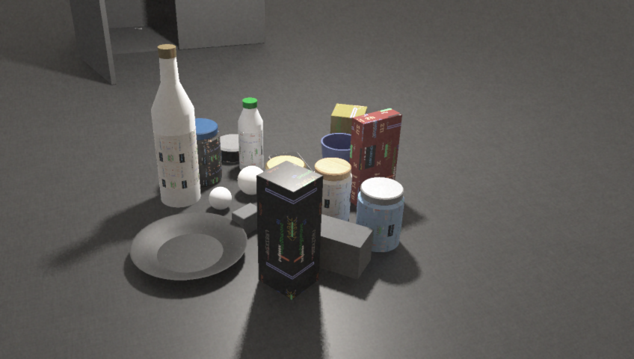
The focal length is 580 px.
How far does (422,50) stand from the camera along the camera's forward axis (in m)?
2.065

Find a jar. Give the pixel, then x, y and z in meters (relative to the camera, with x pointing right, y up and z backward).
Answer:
[381,212], at (0.106, -0.054, -0.953)

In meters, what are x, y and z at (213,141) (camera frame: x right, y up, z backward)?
(-0.203, 0.074, -1.138)

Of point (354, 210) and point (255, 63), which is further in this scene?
point (255, 63)

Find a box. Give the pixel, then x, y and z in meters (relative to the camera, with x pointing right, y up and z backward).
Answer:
(288, 227), at (-0.040, -0.069, -0.829)

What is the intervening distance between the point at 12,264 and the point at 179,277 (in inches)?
11.22

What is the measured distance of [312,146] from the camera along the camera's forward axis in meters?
1.355

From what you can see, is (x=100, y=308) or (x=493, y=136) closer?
(x=100, y=308)

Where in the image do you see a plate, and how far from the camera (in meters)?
(188, 246), 0.993 meters

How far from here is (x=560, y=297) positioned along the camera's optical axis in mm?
914

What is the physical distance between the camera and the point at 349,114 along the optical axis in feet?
4.007

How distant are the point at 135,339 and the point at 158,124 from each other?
0.391 metres

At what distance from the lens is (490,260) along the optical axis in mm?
992

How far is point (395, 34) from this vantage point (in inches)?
88.40

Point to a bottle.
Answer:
(250, 135)

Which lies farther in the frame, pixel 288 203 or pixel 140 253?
pixel 140 253

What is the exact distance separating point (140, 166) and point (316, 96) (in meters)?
0.582

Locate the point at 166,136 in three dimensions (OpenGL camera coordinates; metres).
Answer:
(-0.269, 0.077, -1.035)

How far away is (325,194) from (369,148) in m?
0.138

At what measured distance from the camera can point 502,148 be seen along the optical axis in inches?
54.39

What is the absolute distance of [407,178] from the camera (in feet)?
4.060
